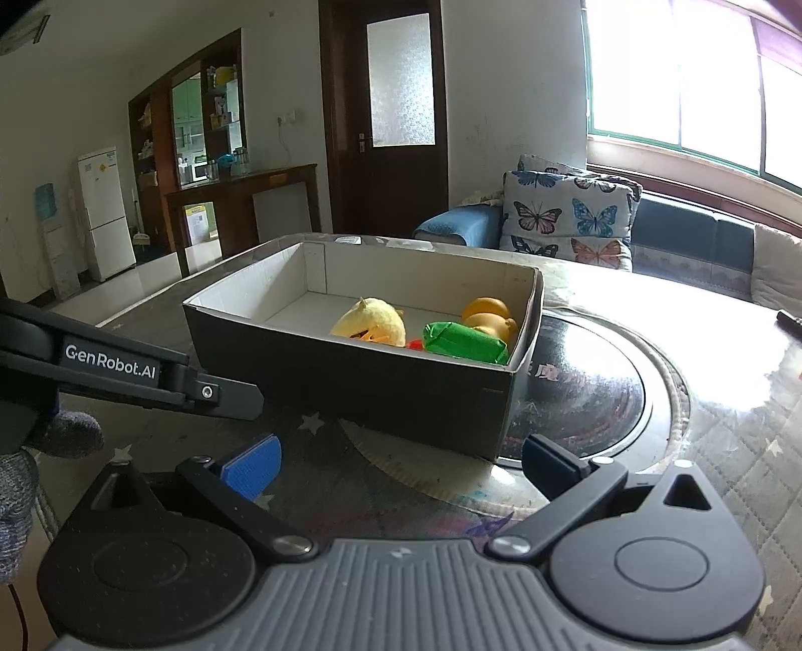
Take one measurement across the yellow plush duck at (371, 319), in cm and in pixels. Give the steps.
True size ≈ 5.0 cm
Edges: (343, 315), (404, 325)
Size in pixels = sqrt((404 - 343)^2 + (325 - 315)^2) = 62 px
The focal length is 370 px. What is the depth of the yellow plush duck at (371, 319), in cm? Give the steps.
Distance = focal length * true size / size in pixels = 370 * 5.0 / 62 = 29.8 cm
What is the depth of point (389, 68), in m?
1.991
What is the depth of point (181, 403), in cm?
11.3
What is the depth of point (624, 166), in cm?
188.5
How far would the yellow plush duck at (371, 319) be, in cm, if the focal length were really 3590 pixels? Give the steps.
Distance = focal length * true size / size in pixels = 3590 * 5.0 / 62 = 289.5 cm
